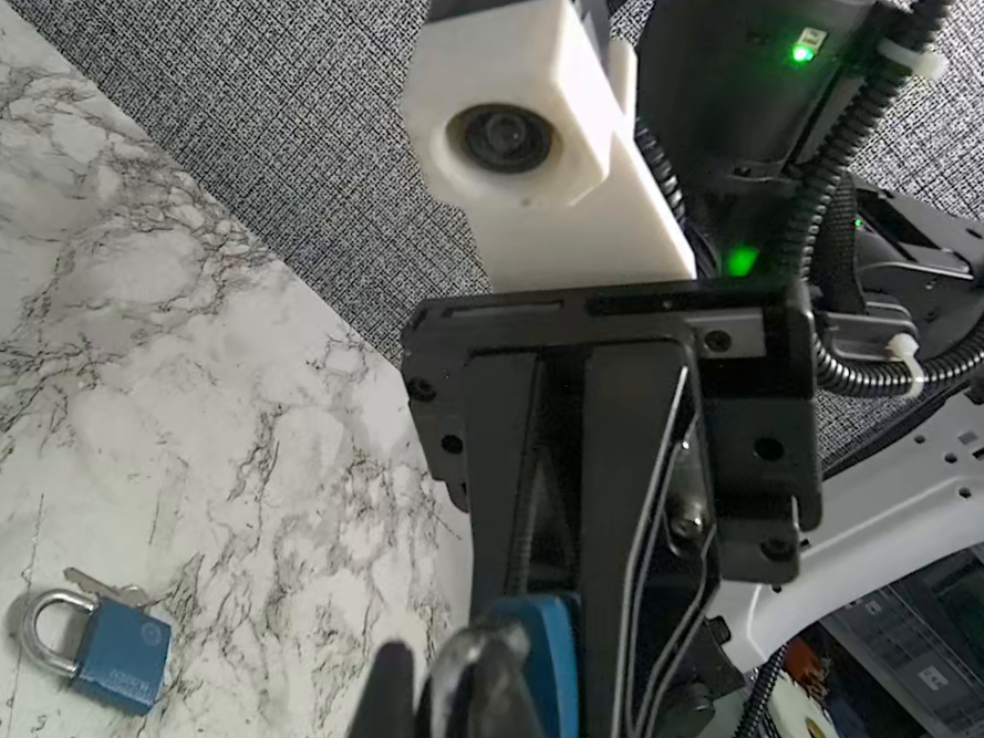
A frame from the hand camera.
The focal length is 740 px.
Operator: If I push the blue padlock from its left side, will it move away from the centre or toward the centre of the photo? Format: JSON
Robot: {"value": "toward the centre"}
Operator: Placing a thin print of this photo face up on a lightbox and looking down, which side would the blue padlock appear on: right or left? Format: JSON
Robot: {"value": "left"}
